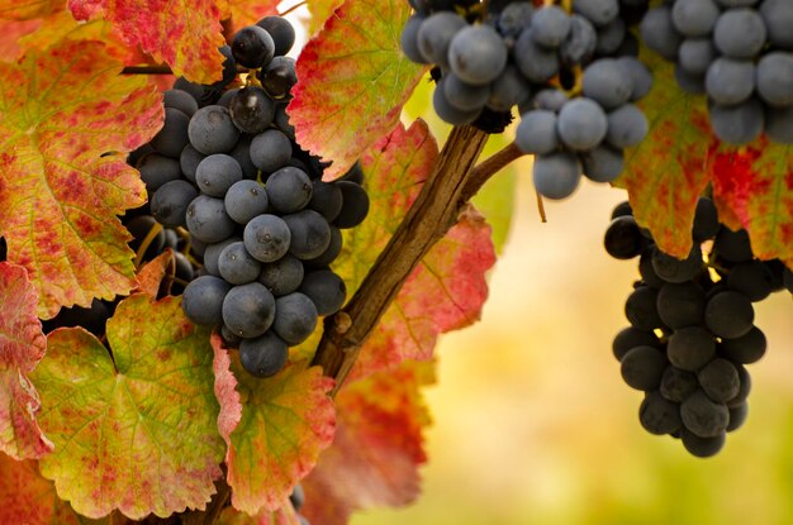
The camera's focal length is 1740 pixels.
(1) depth of the brown vine stem located at column 409, row 247
Solution: ~19.1in
(2) Next: overall length of the grape cluster located at column 252, row 204.
Solution: ~3.6in
(3) Give me the width of the brown vine stem located at column 409, row 247, please.
Solution: ~0.4in
(4) Could you work out the distance between the brown vine stem located at column 409, row 247 and the single round grape located at column 248, row 310?
Solution: ~2.0in
(5) To pick up the grape cluster located at column 252, row 204, how wide is it across?
Solution: ~2.2in
(6) Let me check the distance from the grape cluster located at column 252, row 204 to the red autumn leaf located at column 435, row 275.
Solution: ~3.6in
(7) How wide do my fingers need to spread to hold the single round grape located at column 248, row 310?
Solution: ~0.5in
(8) Which of the grape cluster located at column 252, row 204 and the red autumn leaf located at column 435, row 275 is at the greater distance from the camera?
Solution: The red autumn leaf
